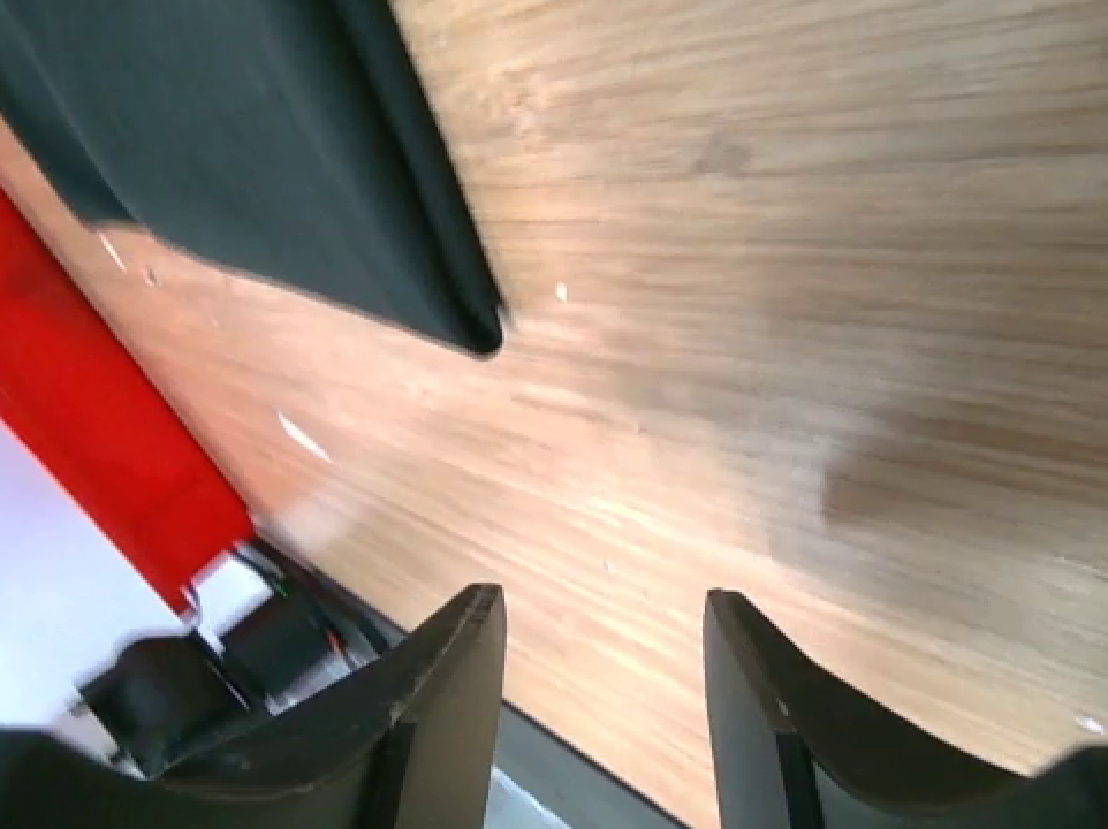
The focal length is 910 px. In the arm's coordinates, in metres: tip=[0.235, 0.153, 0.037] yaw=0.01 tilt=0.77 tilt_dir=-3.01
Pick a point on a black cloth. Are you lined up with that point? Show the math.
Black cloth: pixel (210, 93)
Where the gripper would land if it went straight down: (710, 502)
Error right in the image ≈ -0.106 m
Error up in the image ≈ 0.043 m
Image right, in the arm's axes = (cos(yaw), sin(yaw)) = (cos(0.01), sin(0.01)) = (1.000, 0.010)
Image up, in the arm's axes = (-sin(yaw), cos(yaw)) = (-0.010, 1.000)
Move = error right · image right + error up · image up = -0.106 · (1.000, 0.010) + 0.043 · (-0.010, 1.000) = (-0.106, 0.042) m
New position = tip + move = (0.235, 0.153) + (-0.106, 0.042) = (0.129, 0.195) m
Length of the move = √((-0.106)² + 0.042²) = 0.114 m
Lined up (within 0.02 m)? 0.114 ≥ 0.02, so no
